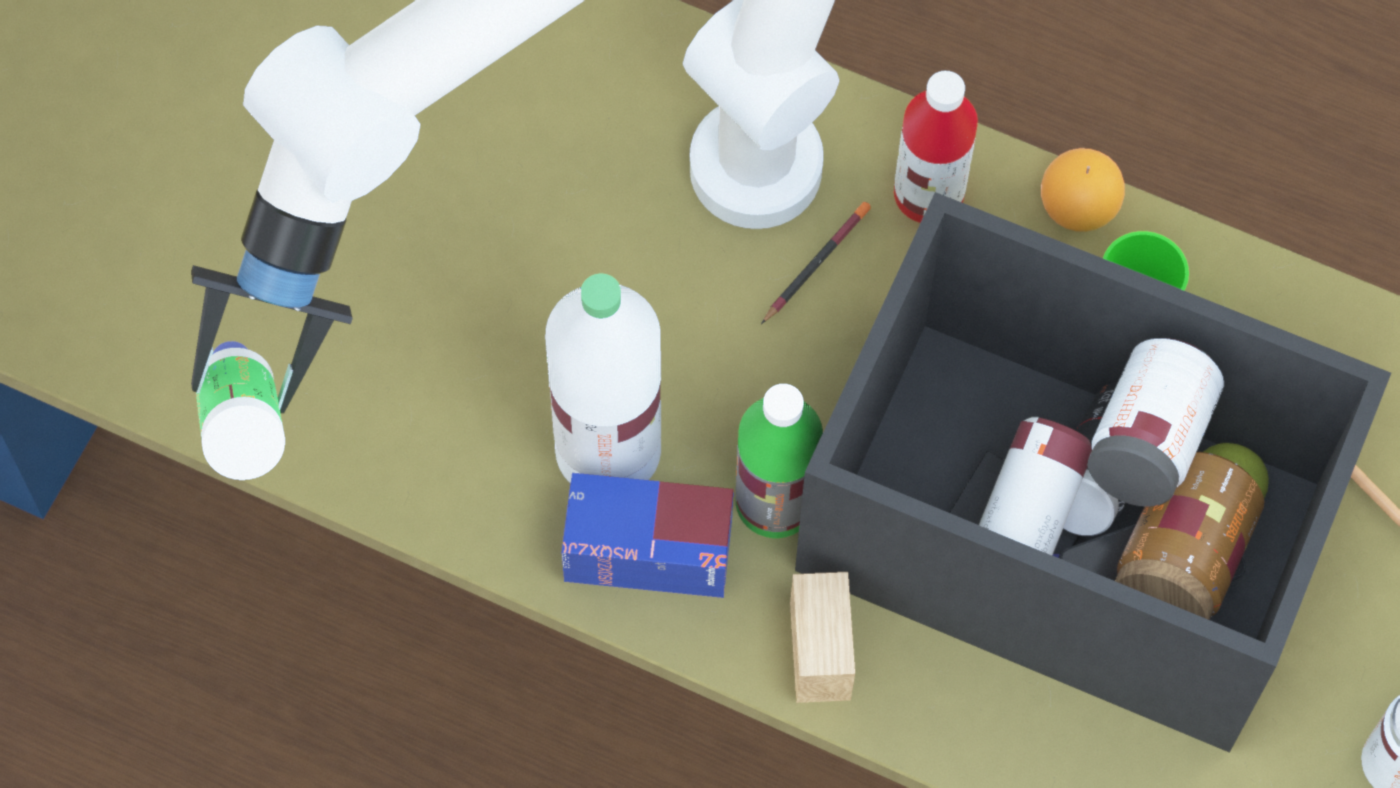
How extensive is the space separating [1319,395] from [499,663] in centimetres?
128.8

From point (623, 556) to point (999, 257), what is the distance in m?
0.38

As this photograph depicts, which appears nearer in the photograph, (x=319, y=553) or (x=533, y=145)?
(x=533, y=145)

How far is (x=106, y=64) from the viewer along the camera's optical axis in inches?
112.70

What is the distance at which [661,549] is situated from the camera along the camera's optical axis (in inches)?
102.93

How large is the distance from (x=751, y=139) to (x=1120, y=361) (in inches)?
13.93

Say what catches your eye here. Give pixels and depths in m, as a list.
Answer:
- jar (1038, 484): 2.544 m
- bottle (935, 145): 2.682 m

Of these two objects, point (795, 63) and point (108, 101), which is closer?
point (795, 63)

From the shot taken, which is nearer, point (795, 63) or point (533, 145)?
point (795, 63)

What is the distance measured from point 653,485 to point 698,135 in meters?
0.34

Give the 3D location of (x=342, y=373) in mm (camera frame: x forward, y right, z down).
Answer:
(2749, -300, -17)

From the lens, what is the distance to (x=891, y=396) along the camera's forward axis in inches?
107.54

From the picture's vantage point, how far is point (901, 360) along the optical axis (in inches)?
106.09

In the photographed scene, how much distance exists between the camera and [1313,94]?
389.2 cm

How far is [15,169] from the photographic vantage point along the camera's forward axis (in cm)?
282.2

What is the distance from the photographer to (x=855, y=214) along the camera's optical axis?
2.80 meters

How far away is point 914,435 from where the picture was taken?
8.951 feet

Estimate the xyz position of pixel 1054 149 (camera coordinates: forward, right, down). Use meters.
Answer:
(3.860, 0.418, -0.289)
